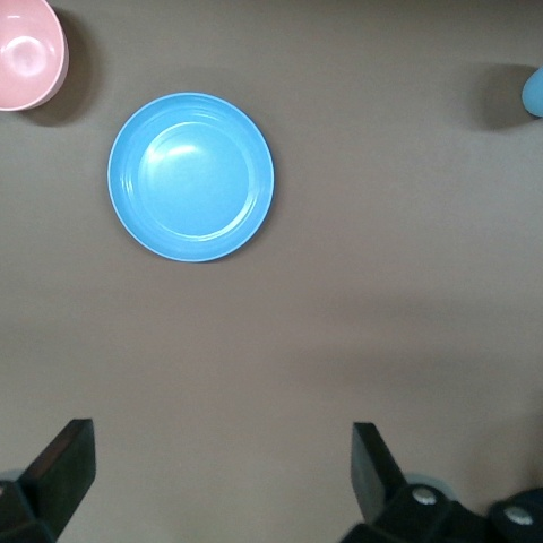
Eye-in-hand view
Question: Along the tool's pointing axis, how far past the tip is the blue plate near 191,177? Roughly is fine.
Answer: approx. 0.39 m

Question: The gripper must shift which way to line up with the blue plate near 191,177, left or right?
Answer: left

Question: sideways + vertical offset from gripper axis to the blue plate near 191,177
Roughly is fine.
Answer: 0.06 m left, 0.13 m up

